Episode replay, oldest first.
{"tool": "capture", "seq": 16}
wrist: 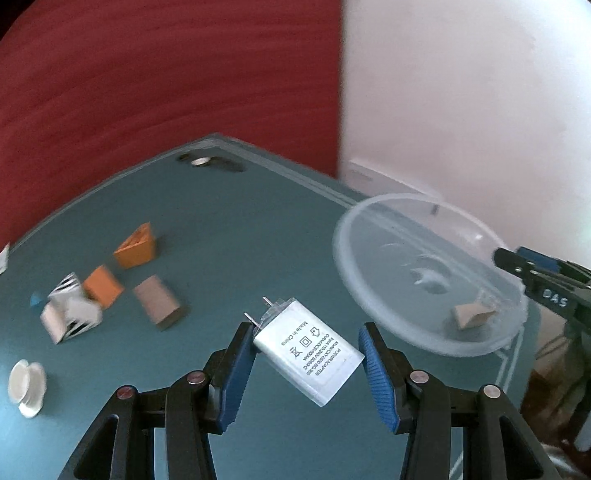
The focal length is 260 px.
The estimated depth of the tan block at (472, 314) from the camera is 19.3 centimeters.
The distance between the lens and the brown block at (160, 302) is 20.9 centimeters.
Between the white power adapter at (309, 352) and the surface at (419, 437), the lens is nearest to the surface at (419, 437).
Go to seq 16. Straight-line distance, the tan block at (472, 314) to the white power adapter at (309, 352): 19.0 centimeters.
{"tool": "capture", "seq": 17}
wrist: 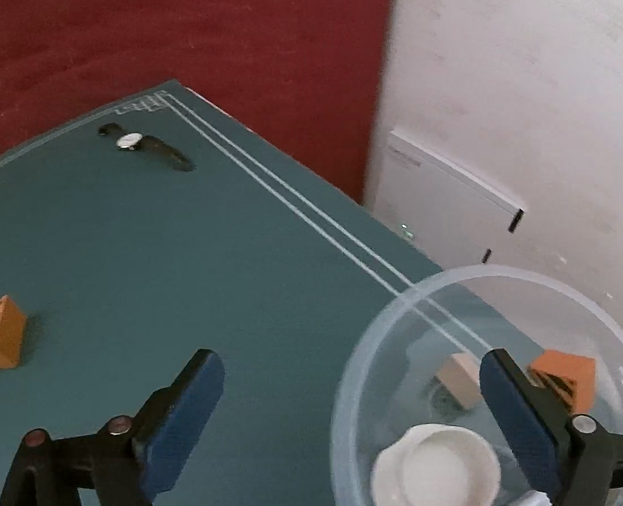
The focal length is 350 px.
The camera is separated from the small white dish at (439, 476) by 12.7 centimeters.
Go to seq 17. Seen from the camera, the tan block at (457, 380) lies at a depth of 17.0 centimeters.
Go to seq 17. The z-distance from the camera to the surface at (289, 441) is 16.0 centimeters.
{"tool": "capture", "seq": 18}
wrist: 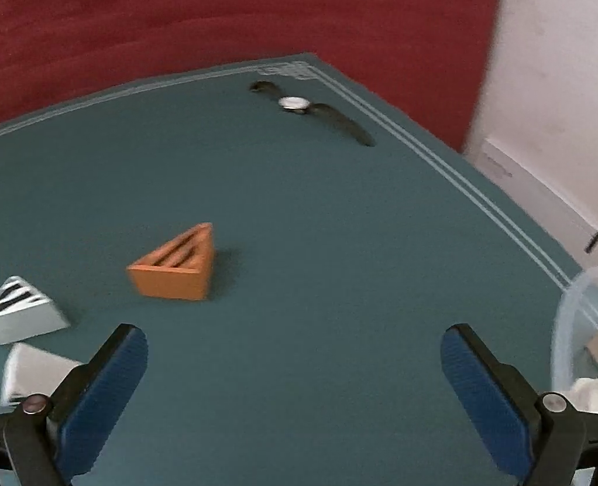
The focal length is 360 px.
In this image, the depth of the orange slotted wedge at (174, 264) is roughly 19.6 centimeters.
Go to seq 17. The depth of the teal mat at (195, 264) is 23.6 centimeters.
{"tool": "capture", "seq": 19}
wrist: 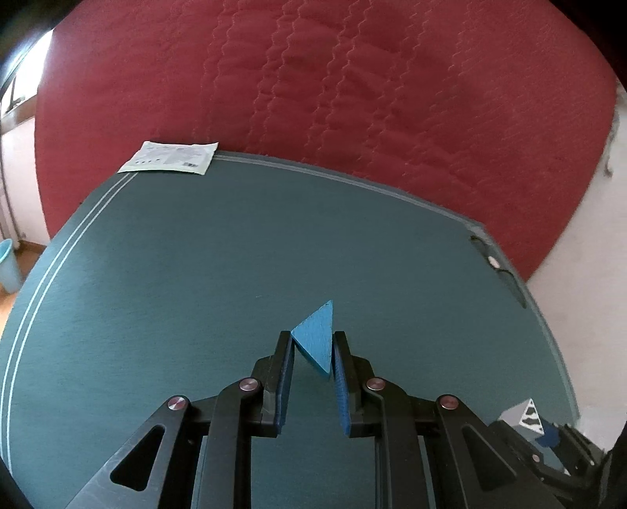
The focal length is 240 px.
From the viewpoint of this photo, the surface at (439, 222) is 40.1 centimeters away.
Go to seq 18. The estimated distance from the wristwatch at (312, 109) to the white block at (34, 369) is 35.4 centimeters.
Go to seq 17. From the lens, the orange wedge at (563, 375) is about 16.2 centimeters away.
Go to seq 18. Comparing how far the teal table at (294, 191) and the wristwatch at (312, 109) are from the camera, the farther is the wristwatch.
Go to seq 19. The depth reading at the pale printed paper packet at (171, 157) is 28.3 centimeters.
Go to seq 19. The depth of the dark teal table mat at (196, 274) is 17.8 centimeters.
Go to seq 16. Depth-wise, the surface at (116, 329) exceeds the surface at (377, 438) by 6.4 centimeters.
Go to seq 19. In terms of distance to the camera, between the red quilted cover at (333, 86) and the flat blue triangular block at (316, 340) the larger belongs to the red quilted cover.
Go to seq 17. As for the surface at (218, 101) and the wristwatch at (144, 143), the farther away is the surface at (218, 101).
